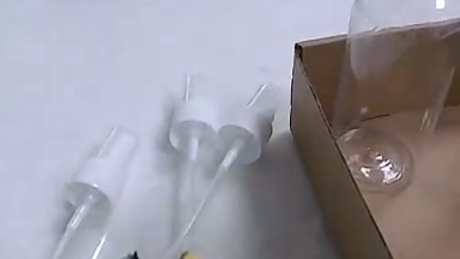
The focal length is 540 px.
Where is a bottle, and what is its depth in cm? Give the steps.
Pixel: (411, 23)
Opposite edges: (348, 28), (453, 71)
Apparent size = sqrt((453 - 348)^2 + (71 - 28)^2) = 113 px
Real size: about 4.3 cm
Distance = focal length * real size / apparent size = 540 * 4.3 / 113 = 20.5 cm
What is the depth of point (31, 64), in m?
0.343
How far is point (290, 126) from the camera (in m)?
0.272
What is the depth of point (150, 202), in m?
0.254
